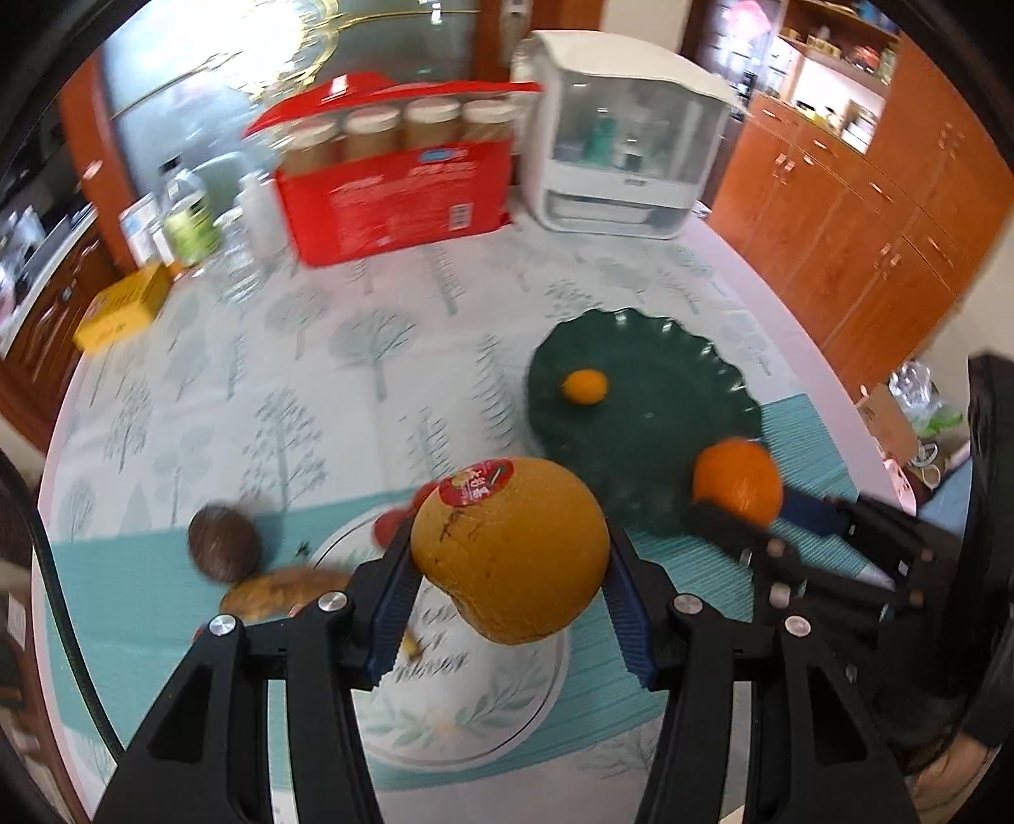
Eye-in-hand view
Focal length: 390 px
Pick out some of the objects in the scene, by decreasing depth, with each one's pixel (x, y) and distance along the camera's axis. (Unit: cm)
1. clear glass: [236, 271]; 38.6 cm
2. clear glass: [661, 130]; 37.4 cm
3. dark green plate: [671, 397]; 35.3 cm
4. red gift package: [370, 165]; 32.8 cm
5. red strawberry: [386, 527]; 25.2 cm
6. white round plate: [469, 700]; 21.9 cm
7. dark brown avocado: [224, 544]; 20.7 cm

